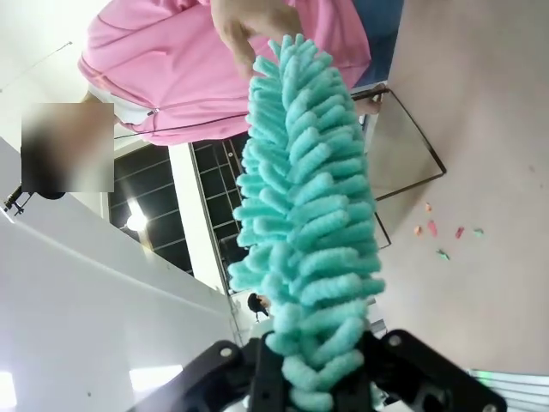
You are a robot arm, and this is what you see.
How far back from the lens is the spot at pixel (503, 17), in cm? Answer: Roughly 21.3 centimeters.
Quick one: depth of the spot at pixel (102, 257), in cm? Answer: I'd say 247.5 centimeters.
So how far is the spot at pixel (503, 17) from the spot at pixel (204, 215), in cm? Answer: They're about 560.8 centimeters apart.
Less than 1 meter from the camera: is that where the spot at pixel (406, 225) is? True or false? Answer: true
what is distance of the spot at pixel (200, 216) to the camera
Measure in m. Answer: The depth is 5.600 meters.
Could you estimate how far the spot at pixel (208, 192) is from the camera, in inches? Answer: The camera is 232.7 inches from the spot at pixel (208, 192).
